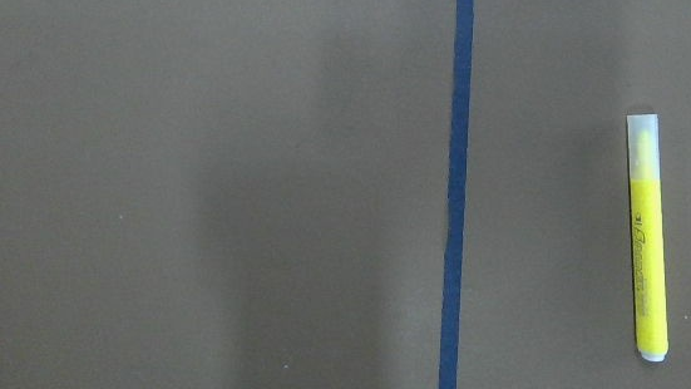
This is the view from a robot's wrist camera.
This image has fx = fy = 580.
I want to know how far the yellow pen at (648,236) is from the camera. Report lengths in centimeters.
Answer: 31.6
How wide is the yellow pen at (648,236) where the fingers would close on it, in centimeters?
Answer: 1.5
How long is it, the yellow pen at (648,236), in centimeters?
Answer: 13.5
